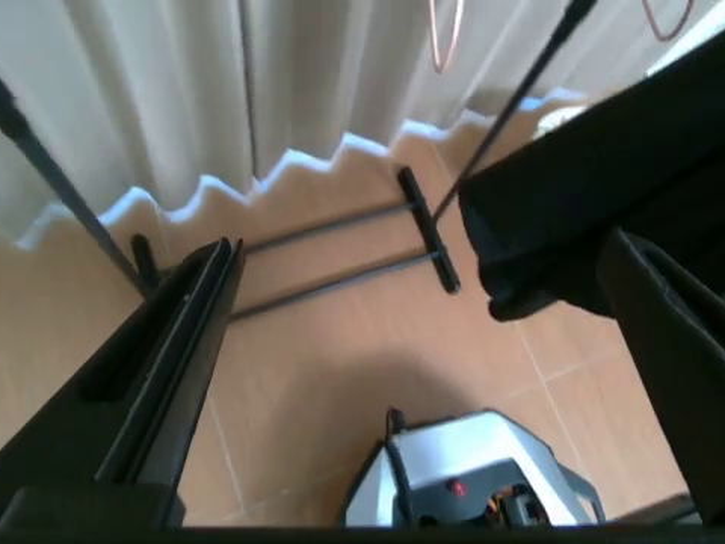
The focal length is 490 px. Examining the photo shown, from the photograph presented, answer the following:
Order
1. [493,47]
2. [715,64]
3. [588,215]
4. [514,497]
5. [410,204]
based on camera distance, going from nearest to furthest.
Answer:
[715,64] < [588,215] < [514,497] < [493,47] < [410,204]

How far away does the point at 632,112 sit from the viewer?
40.7 cm

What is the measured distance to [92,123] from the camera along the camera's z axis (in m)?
1.017

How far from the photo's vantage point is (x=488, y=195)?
0.529 m

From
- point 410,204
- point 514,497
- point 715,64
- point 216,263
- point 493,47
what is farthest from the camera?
point 410,204

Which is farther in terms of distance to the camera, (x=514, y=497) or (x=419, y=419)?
(x=419, y=419)

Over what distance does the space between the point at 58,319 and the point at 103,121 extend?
51.5cm

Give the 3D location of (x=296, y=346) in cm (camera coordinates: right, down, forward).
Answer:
(-16.7, 19.2, 128.3)

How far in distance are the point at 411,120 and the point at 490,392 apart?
2.779 ft

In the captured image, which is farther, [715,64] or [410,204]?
[410,204]

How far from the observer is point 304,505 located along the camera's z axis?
1.145 m

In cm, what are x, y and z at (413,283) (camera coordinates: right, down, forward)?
(14.3, 3.2, 139.7)

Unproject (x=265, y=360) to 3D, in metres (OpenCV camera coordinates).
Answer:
(-0.243, 0.222, 1.257)

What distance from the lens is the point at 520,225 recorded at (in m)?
0.511

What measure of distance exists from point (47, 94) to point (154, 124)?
189 mm

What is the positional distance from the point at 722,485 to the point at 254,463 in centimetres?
115.5

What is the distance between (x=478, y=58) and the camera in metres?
1.269

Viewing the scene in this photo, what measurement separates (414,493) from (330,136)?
35.35 inches

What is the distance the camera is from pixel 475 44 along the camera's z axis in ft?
4.022

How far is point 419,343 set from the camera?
52.66 inches

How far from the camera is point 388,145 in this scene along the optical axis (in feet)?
4.935

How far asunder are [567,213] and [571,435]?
1034mm
